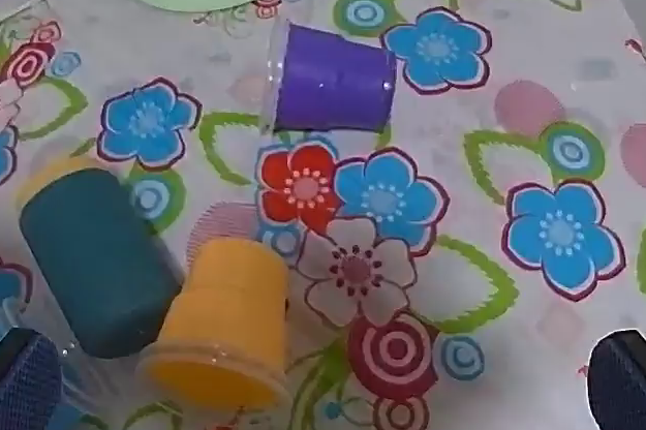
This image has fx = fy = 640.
<question>If this photo were mirrored left-to-right, would the purple cup at [334, 81] appear on the right or left of the teal cup at [101, 259]?</question>
<answer>left</answer>
<question>If a caption for this image read 'the orange cup at [225, 327] is on the right, the purple cup at [334, 81] is on the left', would the caption contain an error?</question>
<answer>yes</answer>
<question>Asked which side of the orange cup at [225, 327] the teal cup at [101, 259] is on, which answer would be a lie, left or right?</question>
<answer>right</answer>
